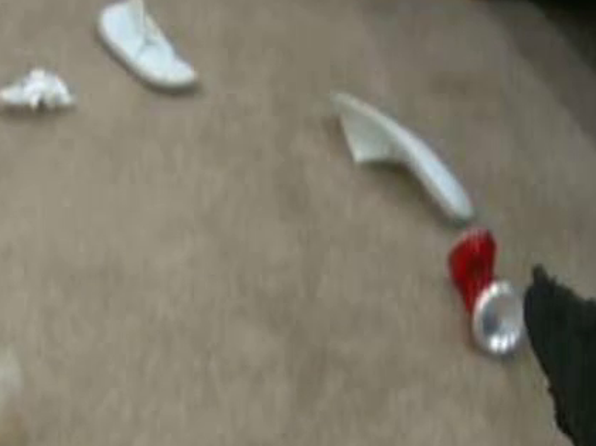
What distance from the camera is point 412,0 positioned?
1.575 metres

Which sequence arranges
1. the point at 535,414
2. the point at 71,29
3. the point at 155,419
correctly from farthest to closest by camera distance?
1. the point at 71,29
2. the point at 535,414
3. the point at 155,419

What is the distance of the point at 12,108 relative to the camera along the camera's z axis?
92.4 cm

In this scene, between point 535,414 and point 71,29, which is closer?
point 535,414

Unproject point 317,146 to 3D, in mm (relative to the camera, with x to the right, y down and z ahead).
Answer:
(24, -79, 1001)

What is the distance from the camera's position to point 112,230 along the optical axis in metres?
0.761

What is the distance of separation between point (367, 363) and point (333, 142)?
0.383 metres

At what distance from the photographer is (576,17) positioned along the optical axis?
5.470 feet

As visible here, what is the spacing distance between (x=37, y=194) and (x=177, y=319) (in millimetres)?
238

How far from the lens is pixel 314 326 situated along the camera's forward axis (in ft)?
2.322

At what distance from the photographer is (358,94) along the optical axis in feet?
3.803

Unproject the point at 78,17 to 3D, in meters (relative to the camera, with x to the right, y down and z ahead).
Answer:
(-0.387, -0.271, 1.199)

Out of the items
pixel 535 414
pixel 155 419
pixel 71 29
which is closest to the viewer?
pixel 155 419

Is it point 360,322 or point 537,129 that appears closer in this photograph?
point 360,322

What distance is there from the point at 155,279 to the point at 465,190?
46.5 centimetres

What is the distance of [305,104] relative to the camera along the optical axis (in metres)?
1.096

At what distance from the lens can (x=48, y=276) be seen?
682mm

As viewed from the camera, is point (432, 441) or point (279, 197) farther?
point (279, 197)

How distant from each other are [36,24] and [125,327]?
64.8 cm

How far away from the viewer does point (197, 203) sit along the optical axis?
0.833 meters

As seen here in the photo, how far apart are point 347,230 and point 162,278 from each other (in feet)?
0.807

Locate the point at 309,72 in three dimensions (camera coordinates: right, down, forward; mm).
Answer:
(14, -185, 1183)

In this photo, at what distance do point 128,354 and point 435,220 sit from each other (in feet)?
1.450
